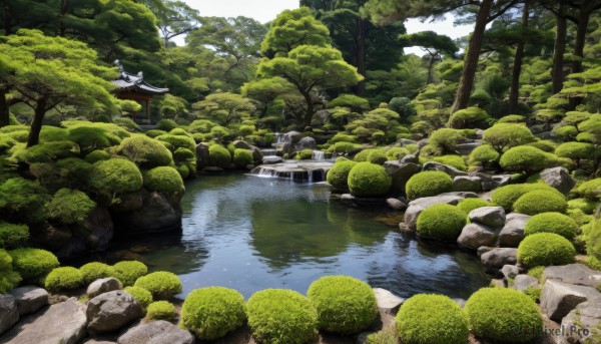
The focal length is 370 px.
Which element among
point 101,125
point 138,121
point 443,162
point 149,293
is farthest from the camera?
point 138,121

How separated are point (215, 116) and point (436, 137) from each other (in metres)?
22.9

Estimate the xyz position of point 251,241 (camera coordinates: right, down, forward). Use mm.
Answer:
(-1487, 2115, 11359)

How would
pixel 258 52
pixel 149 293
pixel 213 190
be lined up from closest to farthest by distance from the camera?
pixel 149 293 < pixel 213 190 < pixel 258 52

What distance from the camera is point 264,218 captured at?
46.1 feet

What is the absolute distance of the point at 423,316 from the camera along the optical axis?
523cm

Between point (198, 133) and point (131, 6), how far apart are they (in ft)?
40.8

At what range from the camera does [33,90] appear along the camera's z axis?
948cm

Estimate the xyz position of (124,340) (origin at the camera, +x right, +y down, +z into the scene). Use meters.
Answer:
(-2.48, 2.37, 5.23)

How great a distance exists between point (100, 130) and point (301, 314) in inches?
379

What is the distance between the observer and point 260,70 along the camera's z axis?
3325 cm

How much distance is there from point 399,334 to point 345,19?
4232 centimetres

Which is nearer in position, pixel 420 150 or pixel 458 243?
pixel 458 243

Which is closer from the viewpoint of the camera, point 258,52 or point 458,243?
point 458,243

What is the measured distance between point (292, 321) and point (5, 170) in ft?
30.0

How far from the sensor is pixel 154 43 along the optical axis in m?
34.0

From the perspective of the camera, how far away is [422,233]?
1139 centimetres

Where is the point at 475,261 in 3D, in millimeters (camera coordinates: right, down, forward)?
(4543, 2317, 9648)

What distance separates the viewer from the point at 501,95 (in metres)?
27.3

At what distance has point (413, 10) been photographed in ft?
71.7

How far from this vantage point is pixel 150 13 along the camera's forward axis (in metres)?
32.4

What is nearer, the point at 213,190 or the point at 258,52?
the point at 213,190

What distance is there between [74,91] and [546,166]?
1495 centimetres
